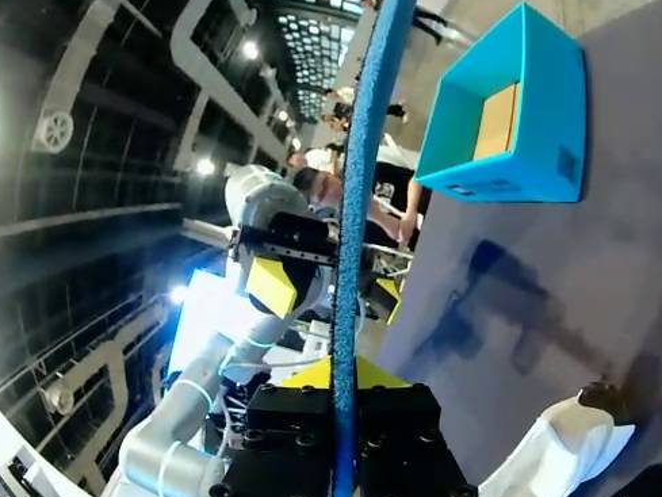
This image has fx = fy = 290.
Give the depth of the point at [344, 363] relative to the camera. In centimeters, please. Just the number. 8.0
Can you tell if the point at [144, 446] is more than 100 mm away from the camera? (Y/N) Y.
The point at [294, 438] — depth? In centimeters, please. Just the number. 6.8
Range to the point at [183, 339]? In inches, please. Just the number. 69.0
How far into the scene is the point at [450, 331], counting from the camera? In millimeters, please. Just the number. 544
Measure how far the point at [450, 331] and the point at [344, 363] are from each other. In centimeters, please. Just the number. 54.3
